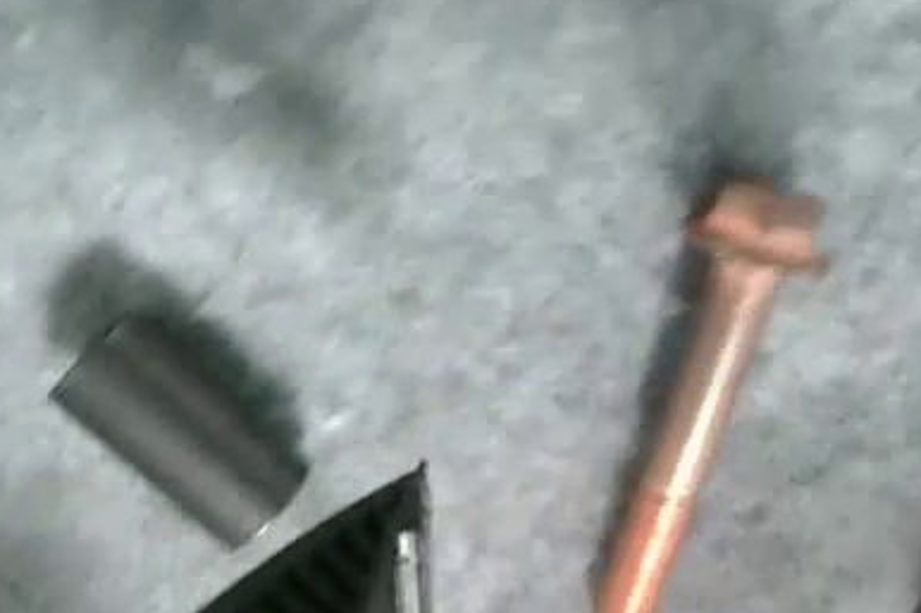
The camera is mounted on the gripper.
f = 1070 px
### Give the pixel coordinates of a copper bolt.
x=707, y=401

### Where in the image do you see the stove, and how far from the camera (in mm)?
No stove in this image

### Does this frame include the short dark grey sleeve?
Yes

